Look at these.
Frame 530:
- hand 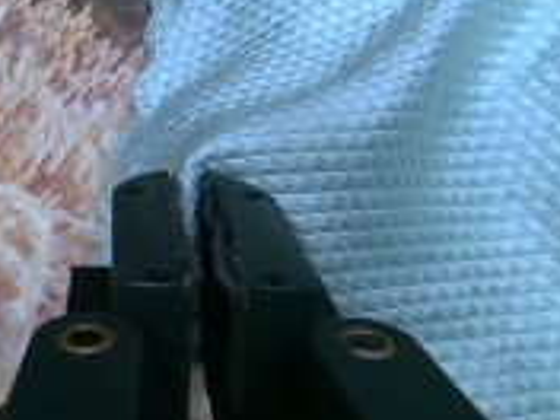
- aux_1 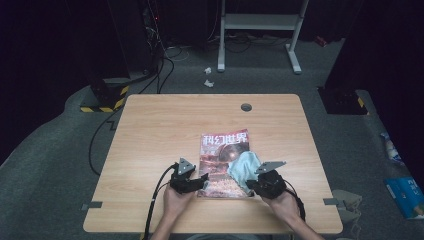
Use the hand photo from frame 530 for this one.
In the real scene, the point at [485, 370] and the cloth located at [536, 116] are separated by five centimetres, point to point.
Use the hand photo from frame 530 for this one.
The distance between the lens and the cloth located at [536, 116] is thirteen centimetres.
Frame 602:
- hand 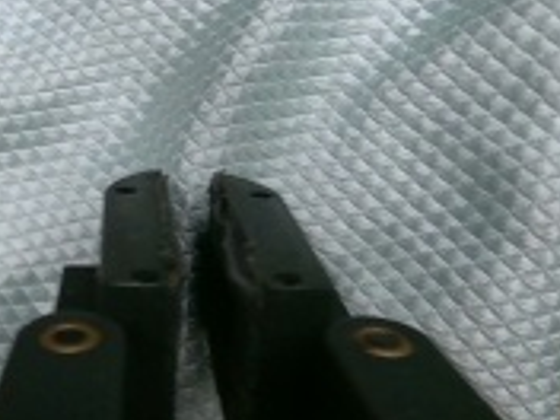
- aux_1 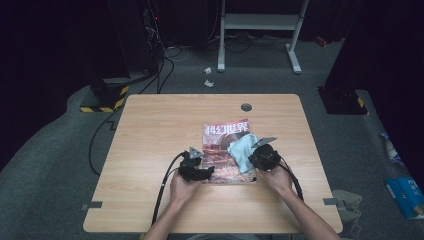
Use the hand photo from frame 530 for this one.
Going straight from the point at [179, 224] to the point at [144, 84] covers six centimetres.
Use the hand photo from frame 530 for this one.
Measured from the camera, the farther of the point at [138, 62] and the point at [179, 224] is the point at [138, 62].
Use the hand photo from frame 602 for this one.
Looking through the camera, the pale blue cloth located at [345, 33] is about eleven centimetres away.
